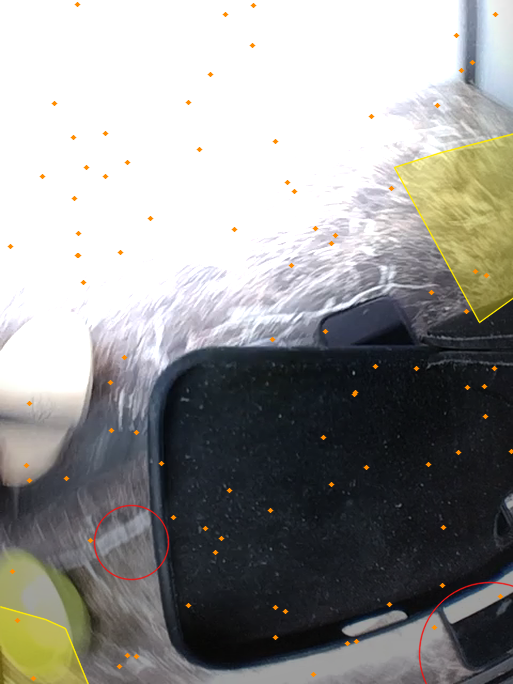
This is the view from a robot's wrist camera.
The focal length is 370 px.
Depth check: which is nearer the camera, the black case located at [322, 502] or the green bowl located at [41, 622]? Depth-wise, of the black case located at [322, 502] and the green bowl located at [41, 622], the nearer is the black case.
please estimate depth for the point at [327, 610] From the lens, the point at [327, 610] is about 7.6 centimetres away.
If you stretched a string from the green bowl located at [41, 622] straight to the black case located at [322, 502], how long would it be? The distance of the green bowl located at [41, 622] from the black case located at [322, 502] is about 35.4 centimetres.
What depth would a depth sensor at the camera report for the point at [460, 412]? The point at [460, 412] has a depth from the camera of 8.7 centimetres.
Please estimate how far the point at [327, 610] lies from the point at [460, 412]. Measured point to point, the point at [327, 610] and the point at [460, 412] are 6.3 centimetres apart.
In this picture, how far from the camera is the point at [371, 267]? The depth of the point at [371, 267] is 33.9 centimetres.
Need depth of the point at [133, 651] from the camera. In camera coordinates, the point at [133, 651] has a depth of 22.7 centimetres.
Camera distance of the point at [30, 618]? The point at [30, 618] appears at a camera distance of 24.2 centimetres.
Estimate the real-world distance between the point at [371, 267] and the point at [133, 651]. The point at [133, 651] lies at a distance from the point at [371, 267] of about 41.4 centimetres.
